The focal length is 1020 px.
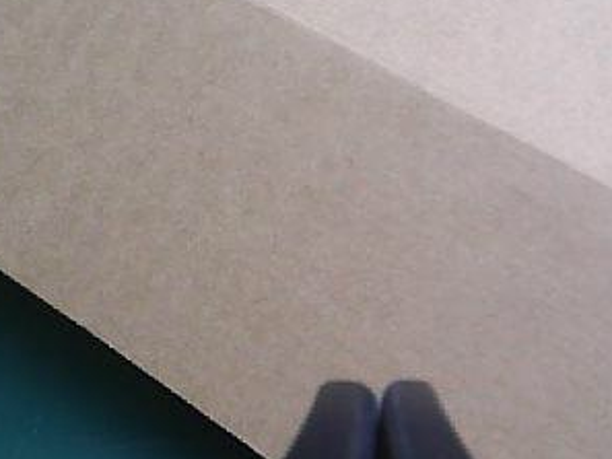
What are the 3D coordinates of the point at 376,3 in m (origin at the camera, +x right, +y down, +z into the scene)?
(0.021, -0.067, 0.299)

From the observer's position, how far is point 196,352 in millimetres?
254

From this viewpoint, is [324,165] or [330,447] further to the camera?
[324,165]

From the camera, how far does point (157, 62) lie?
0.29 m

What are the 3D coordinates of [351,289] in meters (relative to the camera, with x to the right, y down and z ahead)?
(0.011, 0.015, 0.250)

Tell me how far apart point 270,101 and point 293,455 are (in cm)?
18.4

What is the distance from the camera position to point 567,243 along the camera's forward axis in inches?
9.54

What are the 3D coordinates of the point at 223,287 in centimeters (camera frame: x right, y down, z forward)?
(-2.1, 1.4, 25.9)

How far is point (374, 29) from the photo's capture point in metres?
0.29

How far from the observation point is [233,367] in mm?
250

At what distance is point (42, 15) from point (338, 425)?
229 millimetres

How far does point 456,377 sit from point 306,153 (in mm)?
72

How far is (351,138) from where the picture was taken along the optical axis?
0.27 m

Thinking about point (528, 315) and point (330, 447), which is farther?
point (528, 315)

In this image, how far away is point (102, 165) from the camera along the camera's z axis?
281mm

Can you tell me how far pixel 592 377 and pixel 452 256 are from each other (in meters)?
0.04

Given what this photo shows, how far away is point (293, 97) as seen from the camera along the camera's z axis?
27.4cm

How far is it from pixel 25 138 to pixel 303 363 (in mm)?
107

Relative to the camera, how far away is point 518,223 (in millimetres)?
247

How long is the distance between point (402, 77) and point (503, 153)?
0.04 m
